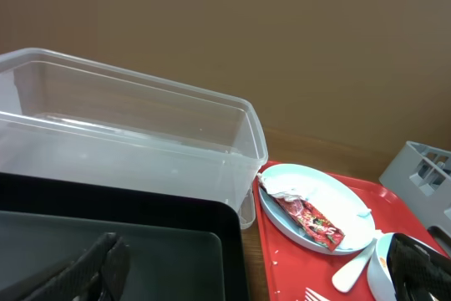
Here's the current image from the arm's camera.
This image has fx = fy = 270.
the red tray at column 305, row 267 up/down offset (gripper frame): down 191 millimetres
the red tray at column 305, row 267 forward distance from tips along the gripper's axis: 155 millimetres
